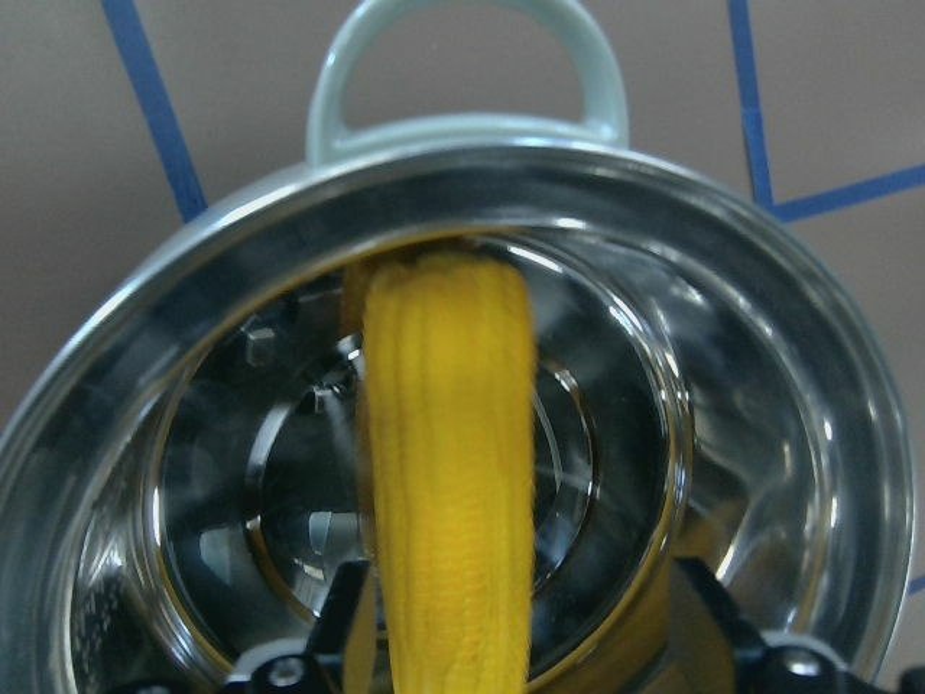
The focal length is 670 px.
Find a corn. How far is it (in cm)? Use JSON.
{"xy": [448, 331], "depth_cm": 18.0}
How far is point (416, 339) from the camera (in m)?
0.180
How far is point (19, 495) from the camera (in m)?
0.132
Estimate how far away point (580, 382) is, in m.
0.254
